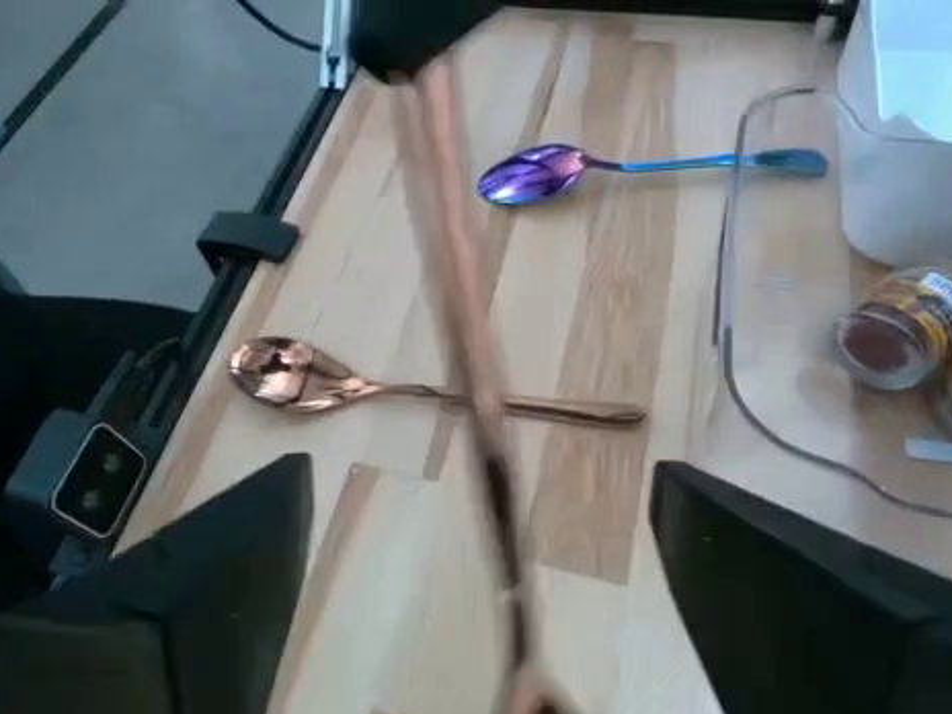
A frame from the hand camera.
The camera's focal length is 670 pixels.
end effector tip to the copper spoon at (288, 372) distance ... 24 cm
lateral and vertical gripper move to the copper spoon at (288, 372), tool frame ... 8 cm to the left, then 6 cm down
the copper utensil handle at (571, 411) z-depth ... 32 cm
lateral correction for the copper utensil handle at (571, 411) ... right
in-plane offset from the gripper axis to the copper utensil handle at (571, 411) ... 6 cm to the right, then 8 cm down
